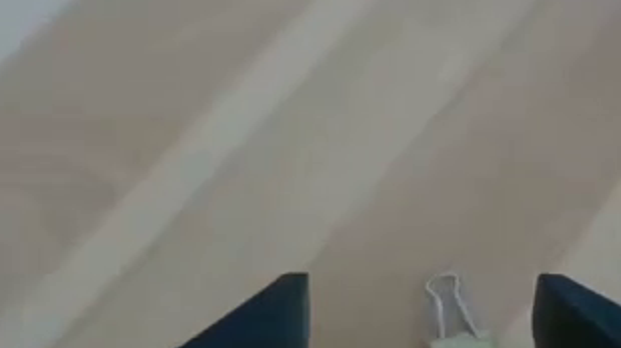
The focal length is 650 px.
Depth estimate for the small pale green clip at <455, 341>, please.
About 15.4 cm.
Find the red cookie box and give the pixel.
I'd need a view that shows the red cookie box, and this one doesn't.
